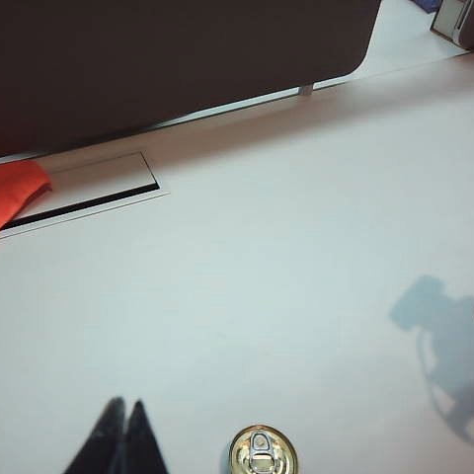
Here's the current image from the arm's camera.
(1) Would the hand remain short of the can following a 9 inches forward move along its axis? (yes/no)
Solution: No
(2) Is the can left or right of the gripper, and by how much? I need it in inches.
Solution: right 2.8
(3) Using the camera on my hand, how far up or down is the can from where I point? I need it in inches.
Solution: down 8.4
